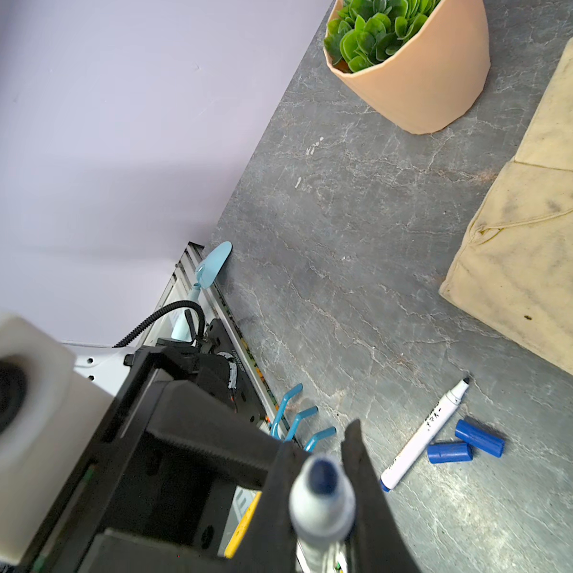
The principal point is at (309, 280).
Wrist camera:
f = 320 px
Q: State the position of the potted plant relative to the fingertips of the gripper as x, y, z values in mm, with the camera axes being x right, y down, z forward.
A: (69, -212, 153)
